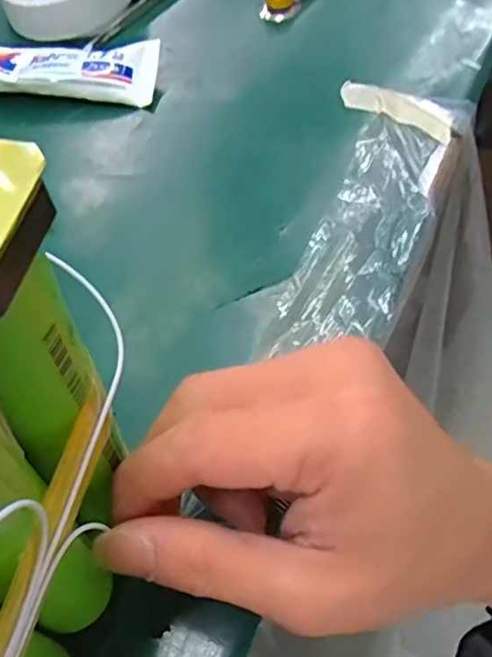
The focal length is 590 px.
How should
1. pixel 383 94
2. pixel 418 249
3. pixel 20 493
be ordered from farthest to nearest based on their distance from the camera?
pixel 383 94 > pixel 418 249 > pixel 20 493

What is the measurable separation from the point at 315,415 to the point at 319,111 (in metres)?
0.247

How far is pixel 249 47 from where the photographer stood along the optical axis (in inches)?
15.33

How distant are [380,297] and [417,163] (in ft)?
0.266

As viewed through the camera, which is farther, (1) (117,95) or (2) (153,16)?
(2) (153,16)

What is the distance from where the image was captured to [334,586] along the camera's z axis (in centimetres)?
14.7

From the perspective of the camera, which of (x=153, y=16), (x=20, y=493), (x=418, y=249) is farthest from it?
(x=153, y=16)

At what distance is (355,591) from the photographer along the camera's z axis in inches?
5.77

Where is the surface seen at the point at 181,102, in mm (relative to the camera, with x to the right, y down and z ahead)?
(-38, -119, 356)

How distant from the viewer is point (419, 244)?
28.9cm

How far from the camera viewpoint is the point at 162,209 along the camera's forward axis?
352 millimetres

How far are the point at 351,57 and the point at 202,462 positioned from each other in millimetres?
292

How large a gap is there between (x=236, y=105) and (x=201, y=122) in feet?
0.079

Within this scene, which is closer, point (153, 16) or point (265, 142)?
point (265, 142)

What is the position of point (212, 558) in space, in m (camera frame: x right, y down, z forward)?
(-0.009, 0.063, 0.151)

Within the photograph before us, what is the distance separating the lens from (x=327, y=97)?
1.163 ft

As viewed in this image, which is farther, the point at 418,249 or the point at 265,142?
the point at 265,142

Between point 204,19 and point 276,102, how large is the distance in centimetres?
8.4

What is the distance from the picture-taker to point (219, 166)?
0.348 metres

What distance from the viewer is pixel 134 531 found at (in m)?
0.154

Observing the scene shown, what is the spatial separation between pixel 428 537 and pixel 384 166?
0.206 metres

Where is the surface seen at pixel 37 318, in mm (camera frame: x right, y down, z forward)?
(-42, -1, 116)

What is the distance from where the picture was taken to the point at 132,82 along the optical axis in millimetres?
353
